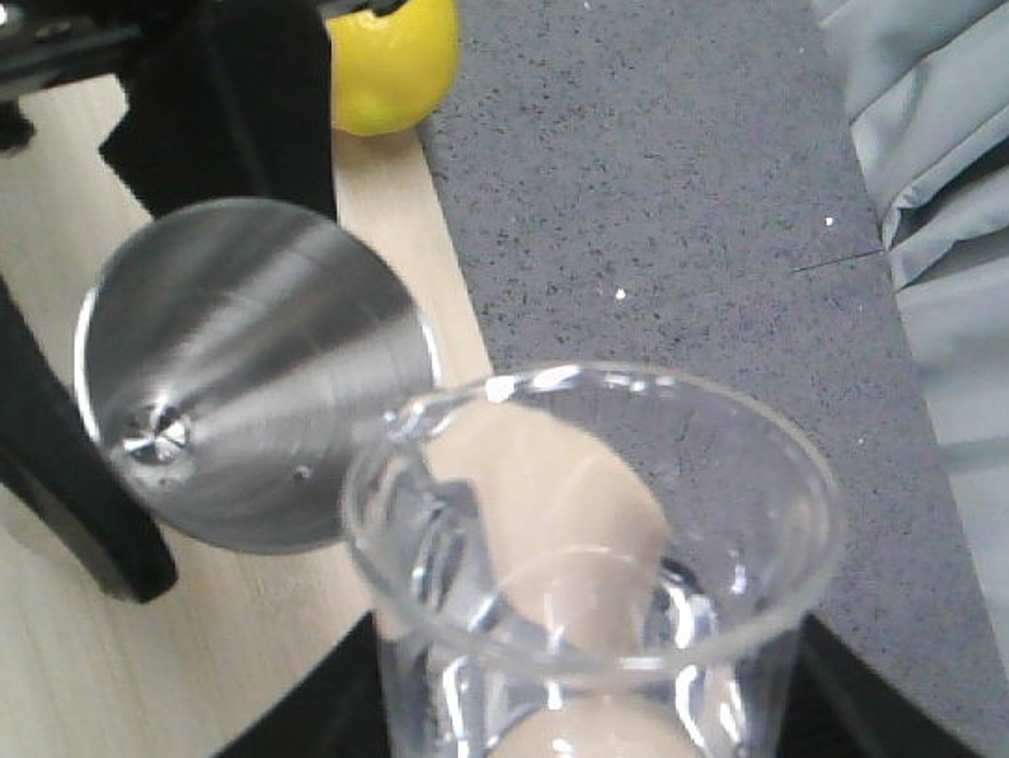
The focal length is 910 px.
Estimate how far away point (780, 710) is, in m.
0.103
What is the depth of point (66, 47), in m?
0.130
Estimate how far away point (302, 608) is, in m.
0.306
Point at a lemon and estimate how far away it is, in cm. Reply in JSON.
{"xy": [395, 58], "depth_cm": 28.9}
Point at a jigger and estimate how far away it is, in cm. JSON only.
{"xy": [246, 338], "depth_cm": 12.8}
